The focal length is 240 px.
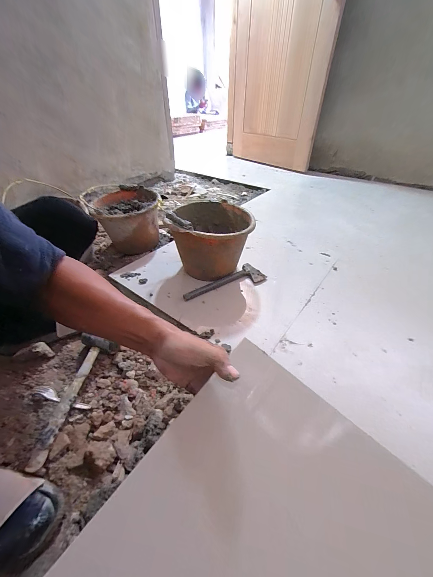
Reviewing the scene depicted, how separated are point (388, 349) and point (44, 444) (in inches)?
30.50

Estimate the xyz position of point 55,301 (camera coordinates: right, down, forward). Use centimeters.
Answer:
(-20.5, 1.7, 29.9)

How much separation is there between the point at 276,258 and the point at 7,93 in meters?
1.328

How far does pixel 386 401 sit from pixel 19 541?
2.239ft

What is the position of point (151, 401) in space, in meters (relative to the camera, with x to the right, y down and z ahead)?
(-0.150, 0.262, 0.545)

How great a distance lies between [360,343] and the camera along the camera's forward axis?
59.9 centimetres

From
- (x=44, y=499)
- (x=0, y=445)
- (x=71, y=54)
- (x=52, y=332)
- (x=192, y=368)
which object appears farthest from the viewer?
(x=71, y=54)

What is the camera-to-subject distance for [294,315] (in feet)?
2.208

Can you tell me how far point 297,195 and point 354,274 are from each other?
80.6 centimetres

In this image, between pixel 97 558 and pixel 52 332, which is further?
pixel 52 332

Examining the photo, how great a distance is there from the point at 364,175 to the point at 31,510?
2246 mm

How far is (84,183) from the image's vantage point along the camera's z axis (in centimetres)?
124.6

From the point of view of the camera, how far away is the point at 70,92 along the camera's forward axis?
110.1 cm

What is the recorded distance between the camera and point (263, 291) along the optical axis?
764mm

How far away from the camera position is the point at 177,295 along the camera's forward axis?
0.731 m

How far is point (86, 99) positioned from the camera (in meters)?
1.252

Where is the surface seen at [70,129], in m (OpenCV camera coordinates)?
(-0.725, -0.793, 1.171)

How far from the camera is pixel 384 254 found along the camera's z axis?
2.968ft

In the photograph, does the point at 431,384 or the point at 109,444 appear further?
the point at 431,384

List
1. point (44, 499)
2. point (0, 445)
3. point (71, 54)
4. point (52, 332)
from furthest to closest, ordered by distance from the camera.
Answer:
point (71, 54), point (52, 332), point (0, 445), point (44, 499)

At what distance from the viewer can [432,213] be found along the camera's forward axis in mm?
1157

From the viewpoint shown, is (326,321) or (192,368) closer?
(192,368)

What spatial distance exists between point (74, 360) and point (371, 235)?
1.183 metres
